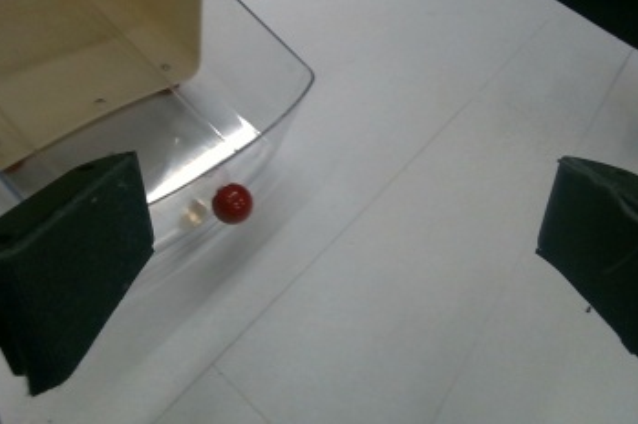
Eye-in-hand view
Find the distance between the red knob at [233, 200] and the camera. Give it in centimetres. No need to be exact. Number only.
16
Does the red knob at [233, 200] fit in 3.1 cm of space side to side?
yep
